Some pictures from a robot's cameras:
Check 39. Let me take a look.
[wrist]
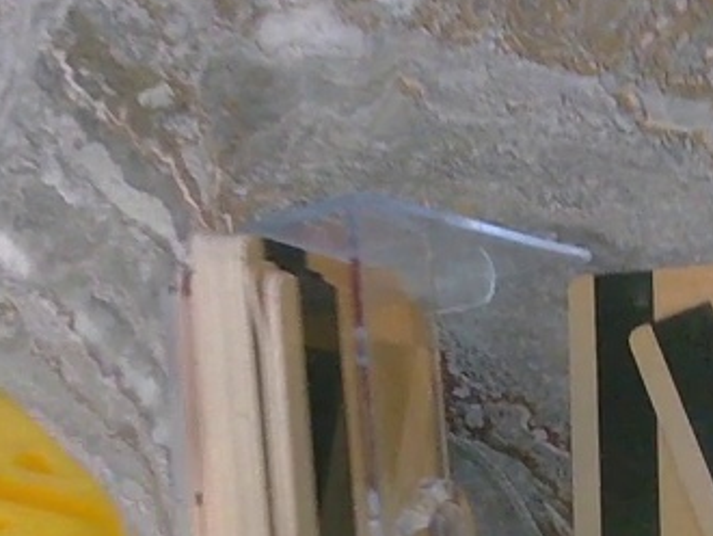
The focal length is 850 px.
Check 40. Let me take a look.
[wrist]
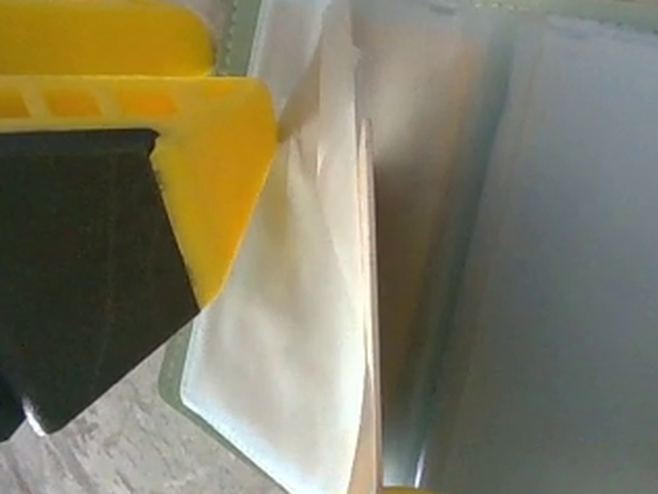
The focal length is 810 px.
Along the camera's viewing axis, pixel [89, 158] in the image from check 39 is 0.303 metres out.
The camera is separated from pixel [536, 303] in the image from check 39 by 0.205 metres.
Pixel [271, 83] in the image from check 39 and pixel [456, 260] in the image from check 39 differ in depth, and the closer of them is pixel [456, 260] in the image from check 39.
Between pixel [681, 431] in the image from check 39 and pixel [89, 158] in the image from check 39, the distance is 0.217 metres.
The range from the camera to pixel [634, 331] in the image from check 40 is 0.115 metres.
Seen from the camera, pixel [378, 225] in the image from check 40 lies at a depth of 0.149 metres.
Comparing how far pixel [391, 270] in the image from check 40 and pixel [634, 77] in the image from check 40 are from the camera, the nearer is pixel [634, 77] in the image from check 40.
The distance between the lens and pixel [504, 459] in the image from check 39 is 0.206 metres.
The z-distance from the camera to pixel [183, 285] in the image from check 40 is 0.141 metres.
